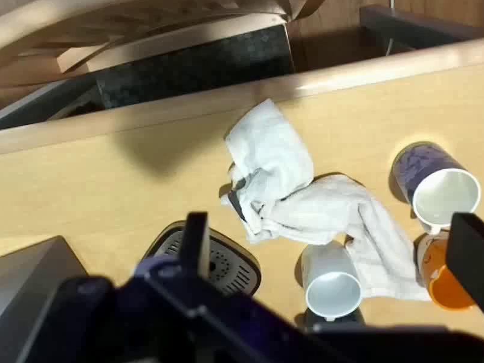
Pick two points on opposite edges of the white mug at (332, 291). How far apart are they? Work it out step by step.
Actual size ≈ 9.9 cm
Edge pixels: (325, 245), (337, 317)
Apparent size = √((337 − 325)² + (317 − 245)²) = 73 px
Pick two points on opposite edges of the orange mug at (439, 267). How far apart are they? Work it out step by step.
Actual size ≈ 10.7 cm
Edge pixels: (427, 235), (455, 309)
Apparent size = √((455 − 427)² + (309 − 235)²) = 79 px
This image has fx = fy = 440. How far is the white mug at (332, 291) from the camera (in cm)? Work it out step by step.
Distance = focal length × actual size / apparent size = 440 × 9.9 / 73 = 59.7 cm
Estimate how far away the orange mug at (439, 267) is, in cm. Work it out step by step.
Distance = focal length × actual size / apparent size = 440 × 10.7 / 79 = 59.6 cm
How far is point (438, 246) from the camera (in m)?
0.625
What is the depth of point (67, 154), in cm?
59.1
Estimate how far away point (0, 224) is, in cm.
63.7
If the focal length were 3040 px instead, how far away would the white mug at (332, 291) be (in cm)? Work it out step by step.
Distance = focal length × actual size / apparent size = 3040 × 9.9 / 73 = 412.3 cm
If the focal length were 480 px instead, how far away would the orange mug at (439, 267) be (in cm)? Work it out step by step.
Distance = focal length × actual size / apparent size = 480 × 10.7 / 79 = 65.0 cm
